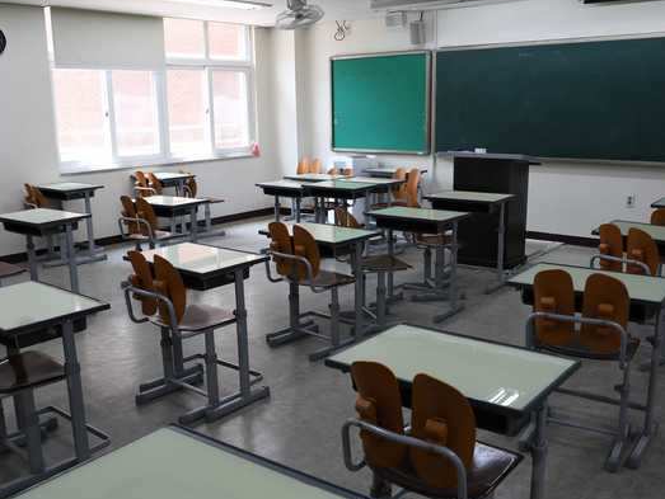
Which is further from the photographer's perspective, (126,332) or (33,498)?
(126,332)

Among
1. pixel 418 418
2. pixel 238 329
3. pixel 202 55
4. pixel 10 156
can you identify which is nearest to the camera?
pixel 418 418

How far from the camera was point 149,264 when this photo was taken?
3.61 metres

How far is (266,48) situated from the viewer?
1036 cm

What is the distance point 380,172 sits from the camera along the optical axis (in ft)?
30.4

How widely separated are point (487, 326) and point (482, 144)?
12.8 ft

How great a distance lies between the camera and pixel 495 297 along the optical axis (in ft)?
19.6

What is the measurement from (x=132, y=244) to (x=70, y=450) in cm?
550

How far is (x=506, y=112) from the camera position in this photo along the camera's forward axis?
27.2ft

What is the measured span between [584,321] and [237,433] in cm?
177

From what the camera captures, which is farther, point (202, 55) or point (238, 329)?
point (202, 55)

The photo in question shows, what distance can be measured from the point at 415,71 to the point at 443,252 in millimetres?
3831

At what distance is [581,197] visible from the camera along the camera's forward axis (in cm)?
800

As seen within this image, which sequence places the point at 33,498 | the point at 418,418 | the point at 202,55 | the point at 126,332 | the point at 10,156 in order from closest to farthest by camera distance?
the point at 33,498 < the point at 418,418 < the point at 126,332 < the point at 10,156 < the point at 202,55

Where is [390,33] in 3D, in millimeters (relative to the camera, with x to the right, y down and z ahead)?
(757, -2810, 9194)

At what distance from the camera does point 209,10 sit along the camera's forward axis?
8.27m

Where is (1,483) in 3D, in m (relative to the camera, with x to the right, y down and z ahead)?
(-1.49, 1.06, 3.07)

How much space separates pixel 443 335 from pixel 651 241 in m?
2.22

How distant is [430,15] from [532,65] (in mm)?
1525

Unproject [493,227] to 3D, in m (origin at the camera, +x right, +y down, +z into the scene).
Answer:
(1.55, -0.21, 6.75)

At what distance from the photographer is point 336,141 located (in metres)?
10.1

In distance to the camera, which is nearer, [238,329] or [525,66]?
[238,329]

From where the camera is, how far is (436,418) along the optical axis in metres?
1.93
